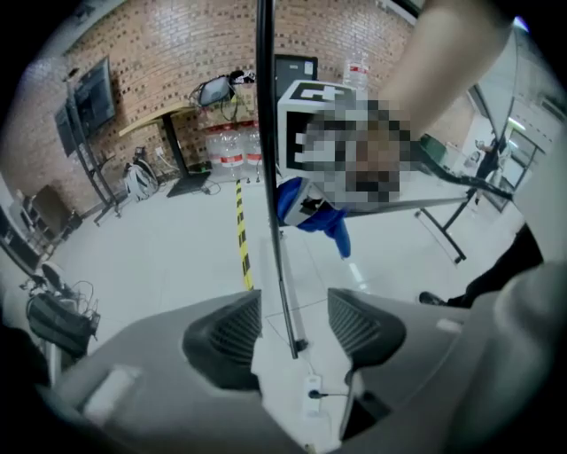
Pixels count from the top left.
depth check: the point at column 353, row 323 beyond the point at column 172, row 218?
=> no
i need the depth for the point at column 212, row 148
[cm]
=> roughly 92.4 cm
For this image, is the point at column 250, row 261 less than 100 cm away from the camera?
=> yes
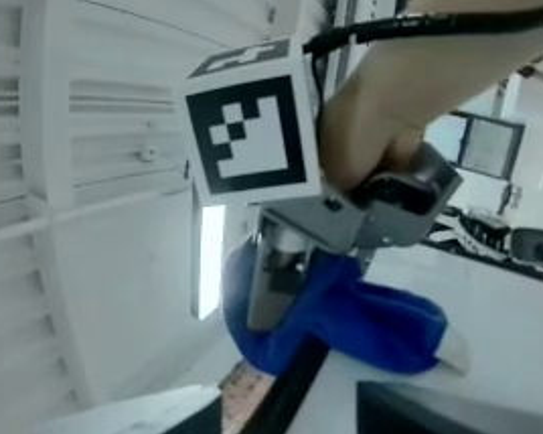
depth check: the point at column 183, row 3 beyond the point at column 343, row 205?
=> yes
i need the depth for the point at column 82, row 359
[cm]
=> roughly 115.5 cm
For this image, is the point at column 27, row 171 less than 60 cm away from the camera?
=> no
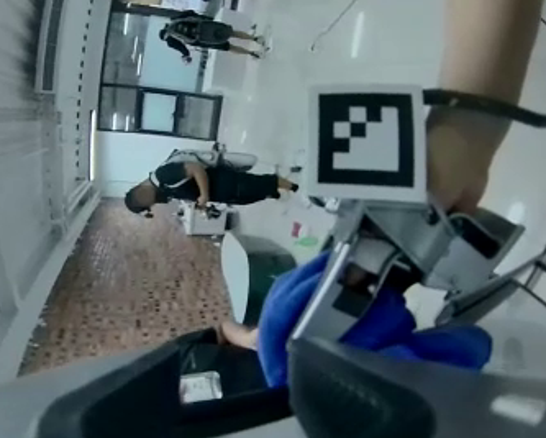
depth check: the point at column 215, row 74 beyond the point at column 28, row 210?
=> yes
i need the depth for the point at column 323, row 48
[cm]
=> roughly 175.6 cm
For this image, is the point at column 177, row 107 less than 200 cm away from the camera?
=> no
